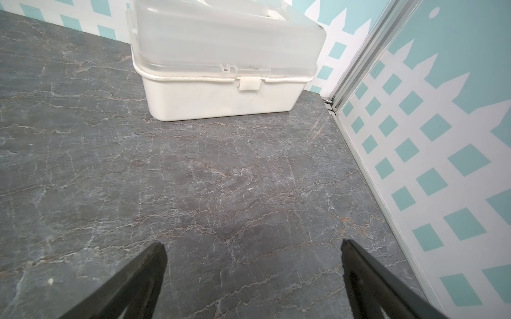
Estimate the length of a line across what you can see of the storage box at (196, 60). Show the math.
Actual span: about 25.1 cm
Edge pixels: (132, 60), (316, 60)
Span in pixels = 316 - 132 = 184 px
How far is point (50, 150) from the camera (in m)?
0.184
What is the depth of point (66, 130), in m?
0.203
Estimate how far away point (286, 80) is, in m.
0.281
